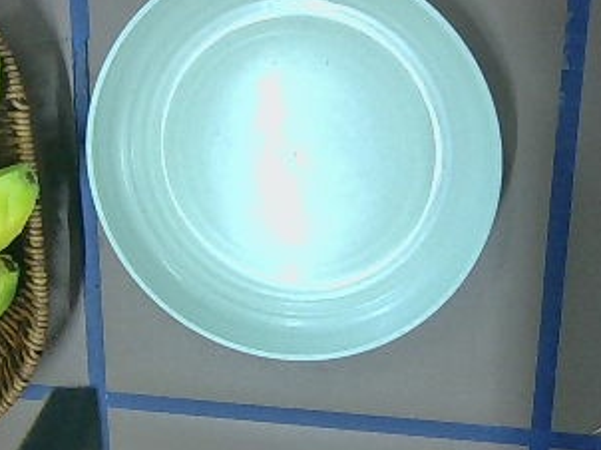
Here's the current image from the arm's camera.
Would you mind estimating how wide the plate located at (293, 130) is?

About 19.8 cm

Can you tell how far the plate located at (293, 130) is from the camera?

About 45.0 cm

